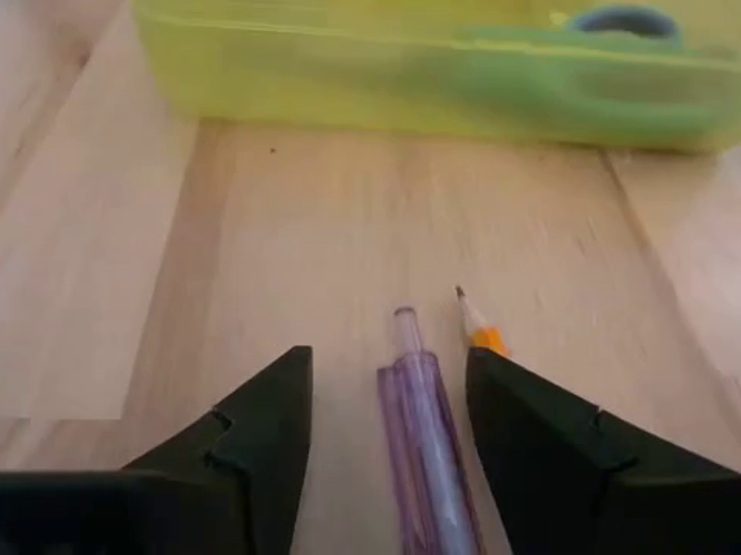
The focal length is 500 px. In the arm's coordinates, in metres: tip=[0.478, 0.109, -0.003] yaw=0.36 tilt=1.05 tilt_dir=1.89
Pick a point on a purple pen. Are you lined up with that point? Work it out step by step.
Purple pen: at (428, 432)
Where the gripper would land if it went straight down: (393, 379)
Error right in the image ≈ 0.007 m
Error up in the image ≈ -0.012 m
Image right, in the arm's axes = (cos(yaw), sin(yaw)) = (cos(0.36), sin(0.36)) = (0.936, 0.352)
Image up, in the arm's axes = (-sin(yaw), cos(yaw)) = (-0.352, 0.936)
Move = error right × image right + error up × image up = 0.007 × (0.936, 0.352) + (-0.012) × (-0.352, 0.936) = (0.011, -0.009) m
Goal = tip + move = (0.478, 0.109) + (0.011, -0.009) = (0.489, 0.100) m
Distance to move = √(0.011² + (-0.009)²) = 0.014 m
Lined up (within 0.02 m)? 0.014 < 0.02, so yes
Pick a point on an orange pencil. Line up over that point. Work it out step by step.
Orange pencil: at (479, 327)
Where the gripper would land if it went straight down: (393, 379)
Error right in the image ≈ 0.021 m
Error up in the image ≈ 0.013 m
Image right, in the arm's axes = (cos(yaw), sin(yaw)) = (cos(0.36), sin(0.36)) = (0.936, 0.352)
Image up, in the arm's axes = (-sin(yaw), cos(yaw)) = (-0.352, 0.936)
Move = error right × image right + error up × image up = 0.021 × (0.936, 0.352) + 0.013 × (-0.352, 0.936) = (0.015, 0.020) m
Goal = tip + move = (0.478, 0.109) + (0.015, 0.020) = (0.493, 0.129) m
Distance to move = √(0.015² + 0.020²) = 0.025 m
Lined up before the move (within 0.02 m)? 0.025 ≥ 0.02, so no
